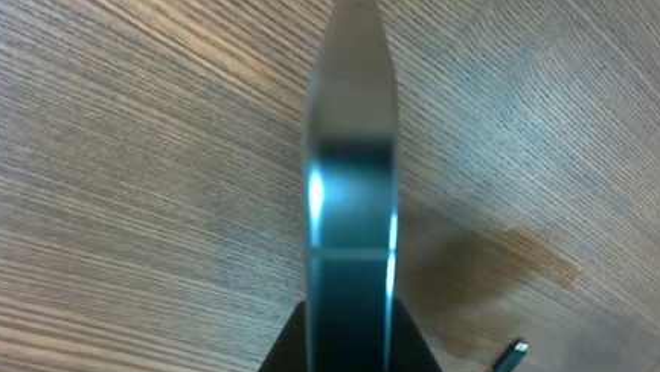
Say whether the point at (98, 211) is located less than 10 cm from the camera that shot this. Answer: No.
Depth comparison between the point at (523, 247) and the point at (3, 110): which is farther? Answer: The point at (523, 247).
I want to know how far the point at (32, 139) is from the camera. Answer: ~16.7 cm.
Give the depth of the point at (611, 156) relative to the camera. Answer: ~25.6 cm.
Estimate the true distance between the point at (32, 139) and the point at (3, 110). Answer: ~1.3 cm.
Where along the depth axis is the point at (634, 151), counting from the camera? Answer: ~25.9 cm.
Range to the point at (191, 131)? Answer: ~18.1 cm.
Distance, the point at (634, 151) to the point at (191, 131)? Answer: ~22.9 cm.
